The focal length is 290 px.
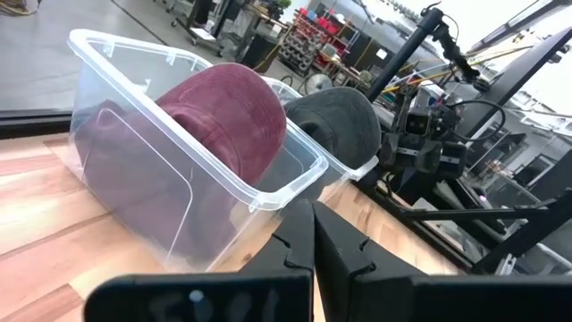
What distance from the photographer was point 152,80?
0.391 meters

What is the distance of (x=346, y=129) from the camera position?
1.601ft

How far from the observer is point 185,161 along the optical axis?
0.844ft

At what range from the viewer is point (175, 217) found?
0.933 feet

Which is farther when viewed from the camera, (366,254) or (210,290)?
(366,254)

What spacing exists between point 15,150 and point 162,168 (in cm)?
18.7

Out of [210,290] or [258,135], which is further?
[258,135]

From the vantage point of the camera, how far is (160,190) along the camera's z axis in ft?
0.925

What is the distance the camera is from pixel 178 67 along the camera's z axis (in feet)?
1.371

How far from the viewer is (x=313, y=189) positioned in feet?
1.484

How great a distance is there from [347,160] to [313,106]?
4.28 inches

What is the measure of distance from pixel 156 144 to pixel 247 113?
0.118 m

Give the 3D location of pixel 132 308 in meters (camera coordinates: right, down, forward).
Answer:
(-0.020, 0.018, 0.036)

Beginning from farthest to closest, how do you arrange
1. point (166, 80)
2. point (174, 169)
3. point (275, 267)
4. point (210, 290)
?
point (166, 80), point (174, 169), point (275, 267), point (210, 290)

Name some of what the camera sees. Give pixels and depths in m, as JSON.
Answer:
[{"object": "maroon cap", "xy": [228, 107], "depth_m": 0.344}]

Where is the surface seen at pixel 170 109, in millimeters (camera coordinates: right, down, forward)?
(-135, -63, 330)

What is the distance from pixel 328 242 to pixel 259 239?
1.171 feet

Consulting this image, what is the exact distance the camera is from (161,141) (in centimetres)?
26.3
